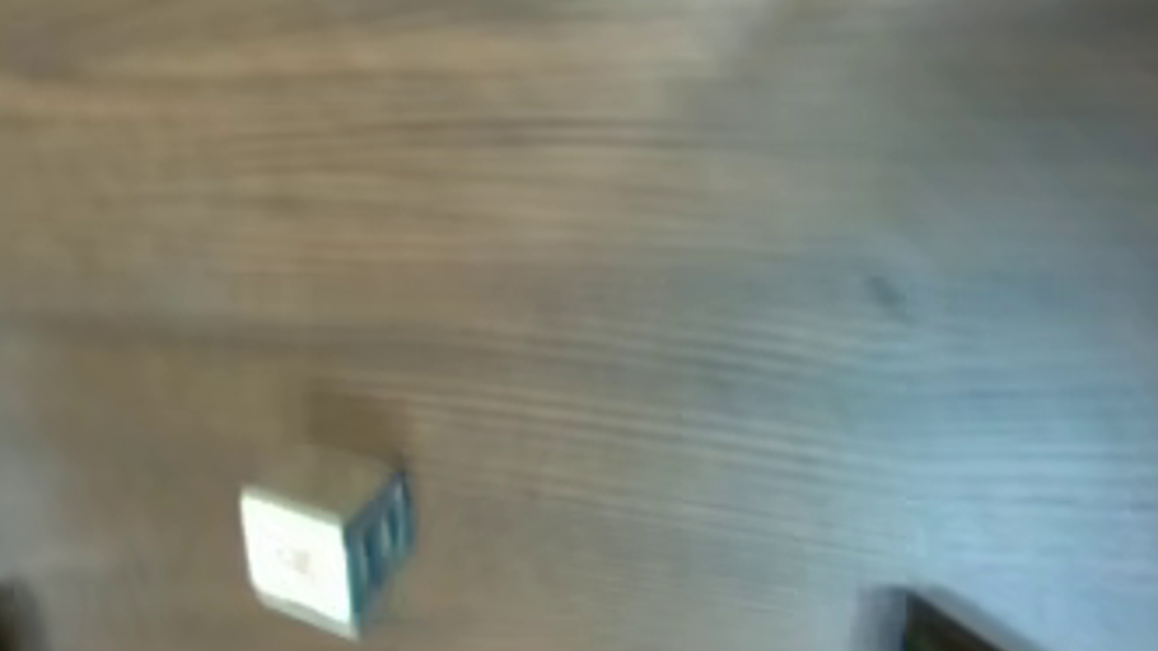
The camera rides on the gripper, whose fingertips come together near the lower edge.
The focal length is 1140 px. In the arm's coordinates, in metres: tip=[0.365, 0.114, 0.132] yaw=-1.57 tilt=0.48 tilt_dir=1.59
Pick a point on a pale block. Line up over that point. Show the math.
Pale block: at (320, 551)
Going straight down, the gripper lands at: (807, 140)
Offset right in the image ≈ -0.093 m
Offset up in the image ≈ -0.112 m
Image right, in the arm's axes = (cos(yaw), sin(yaw)) = (cos(-1.57), sin(-1.57)) = (0.001, -1.000)
Image up, in the arm's axes = (-sin(yaw), cos(yaw)) = (1.000, 0.001)
Move = offset right * image right + offset up * image up = -0.093 * (0.001, -1.000) + (-0.112) * (1.000, 0.001) = (-0.112, 0.093) m
Target = tip + move = (0.365, 0.114) + (-0.112, 0.093) = (0.253, 0.207) m
Length of the move = sqrt((-0.112)^2 + 0.093^2) = 0.146 m
Already lined up (within 0.02 m)? 0.146 >= 0.02, so no
